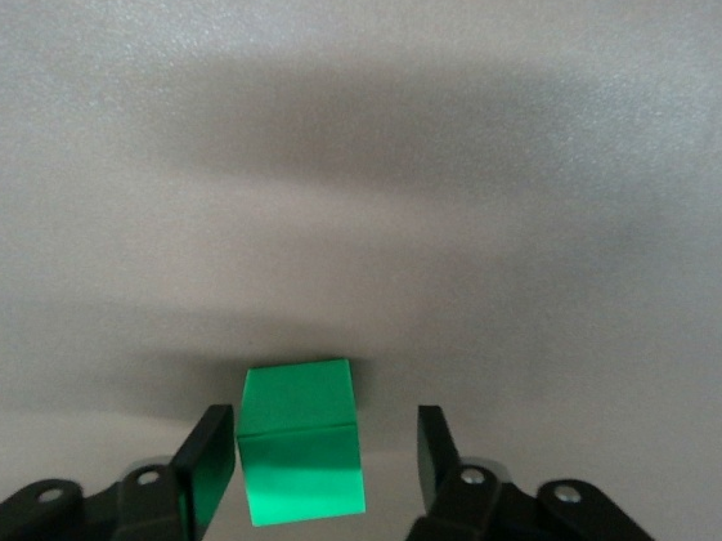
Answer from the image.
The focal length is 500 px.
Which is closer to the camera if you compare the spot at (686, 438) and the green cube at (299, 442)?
the green cube at (299, 442)
